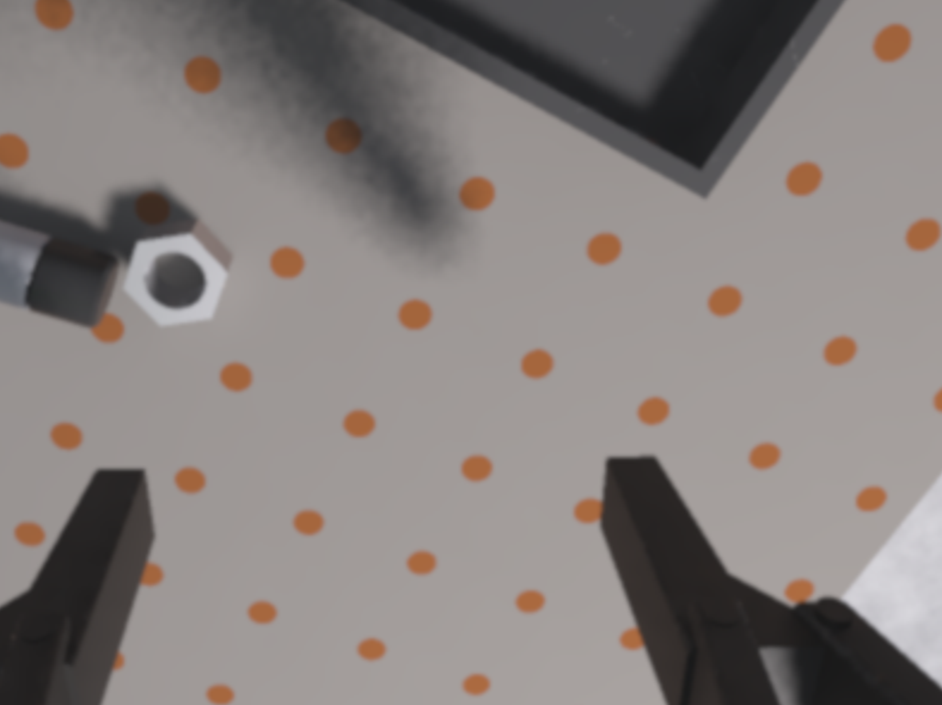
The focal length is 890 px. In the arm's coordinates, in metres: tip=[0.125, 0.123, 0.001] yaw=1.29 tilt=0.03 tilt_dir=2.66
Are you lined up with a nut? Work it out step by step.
Nut: pixel (166, 295)
Going straight down, the gripper lands at: (372, 366)
Offset right in the image ≈ -0.043 m
Offset up in the image ≈ 0.021 m
Image right, in the arm's axes = (cos(yaw), sin(yaw)) = (cos(1.29), sin(1.29)) = (0.277, 0.961)
Image up, in the arm's axes = (-sin(yaw), cos(yaw)) = (-0.961, 0.277)
Move = offset right · image right + offset up · image up = -0.043 · (0.277, 0.961) + 0.021 · (-0.961, 0.277) = (-0.032, -0.036) m
New position = tip + move = (0.125, 0.123) + (-0.032, -0.036) = (0.093, 0.087) m
Length of the move = √((-0.032)² + (-0.036)²) = 0.048 m
Lined up (within 0.02 m)? 0.048 ≥ 0.02, so no
